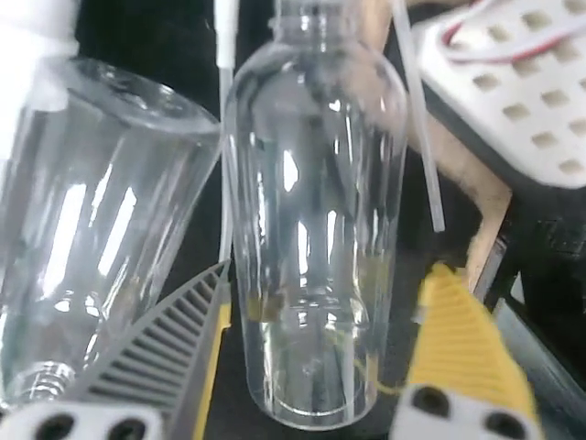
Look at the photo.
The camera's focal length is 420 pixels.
Work out how far the thin dip tube at pixel <417, 119> is from the camera's viewpoint. Use centimetres.

12.0 centimetres

what is distance between pixel <451, 128> and pixel <477, 174>
Use centimetres.

1.7 centimetres

What's the distance from my viewpoint to pixel <451, 128>, in centimetres?

12.1 centimetres

